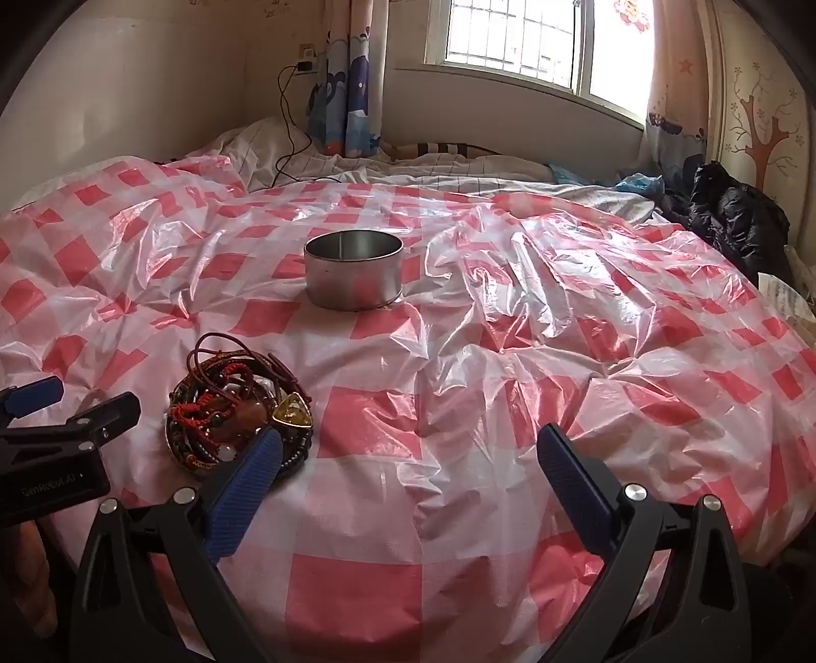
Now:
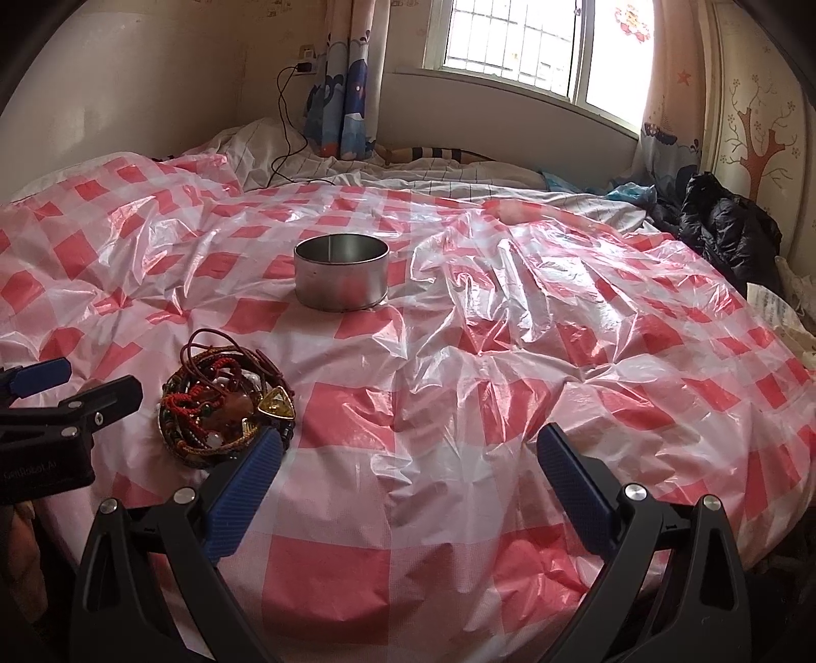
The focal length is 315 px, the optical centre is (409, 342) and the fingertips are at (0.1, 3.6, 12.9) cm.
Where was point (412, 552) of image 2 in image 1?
[446, 566]
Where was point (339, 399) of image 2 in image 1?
[358, 403]
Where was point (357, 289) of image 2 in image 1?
[371, 287]
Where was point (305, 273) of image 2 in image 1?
[316, 272]
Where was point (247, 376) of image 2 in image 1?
[259, 382]
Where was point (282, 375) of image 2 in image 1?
[297, 380]
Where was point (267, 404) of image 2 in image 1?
[282, 412]
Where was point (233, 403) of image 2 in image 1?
[245, 412]
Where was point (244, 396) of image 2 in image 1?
[257, 404]
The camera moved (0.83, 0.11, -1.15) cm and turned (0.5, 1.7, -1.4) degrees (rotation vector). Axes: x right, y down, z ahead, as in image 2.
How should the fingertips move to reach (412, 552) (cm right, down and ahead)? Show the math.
Match in image 1: (446, 566)
Lens distortion: too large to triangulate
Depth by eye ≈ 11.6 cm
Right of the camera ≈ 0.1 cm
Down from the camera ≈ 9.2 cm
From the fingertips = (right, down, depth) − fingertips = (0.1, 9.2, 11.6) − (0.1, 3.6, 12.9) = (0.0, 5.6, -1.3) cm
If I closed now, would that point be between the fingertips? no
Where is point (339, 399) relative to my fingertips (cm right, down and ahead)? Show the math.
Match in image 1: (358, 403)
Lens distortion: small
Corrected for the turn = (358, 403) rotated by (-0.5, -1.7, 1.4) degrees = (347, 405)
Shift in x = 347 − 339 = 8 px, too small to triangulate
Depth by eye ≈ 19.6 cm
Right of the camera ≈ -4.5 cm
Down from the camera ≈ 3.6 cm
From the fingertips = (right, down, depth) − fingertips = (-4.5, 3.6, 19.6) − (0.1, 3.6, 12.9) = (-4.6, 0.0, 6.7) cm
If I closed now, would that point be between the fingertips? no
